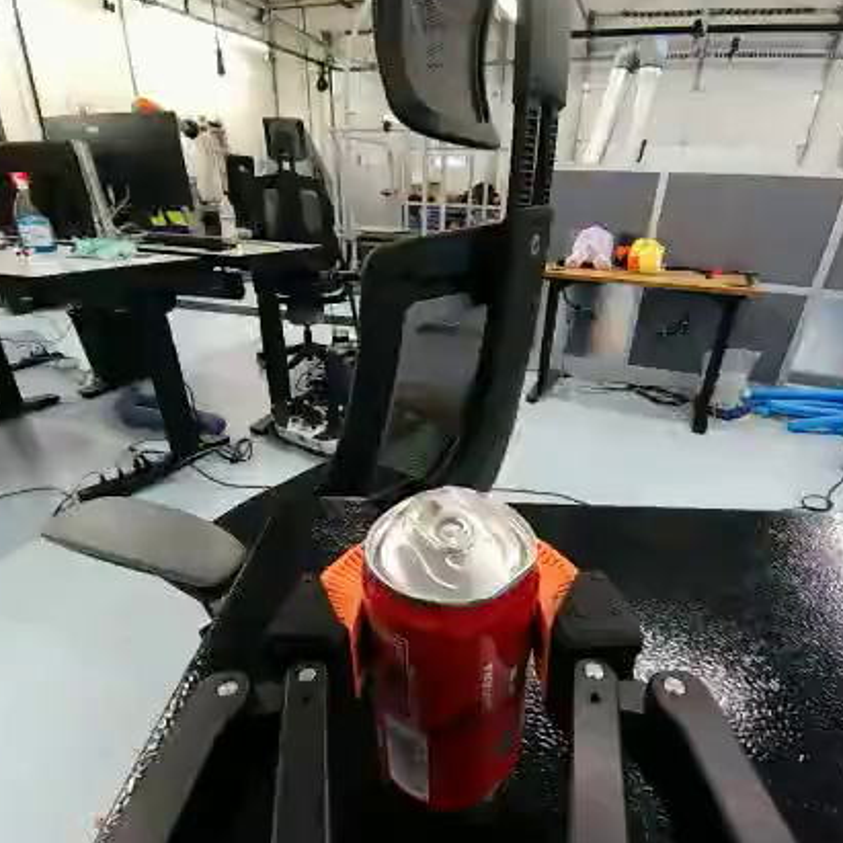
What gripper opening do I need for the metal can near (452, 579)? Probably around 5.0 cm.
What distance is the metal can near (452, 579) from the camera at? Somewhere near 13.9 cm.
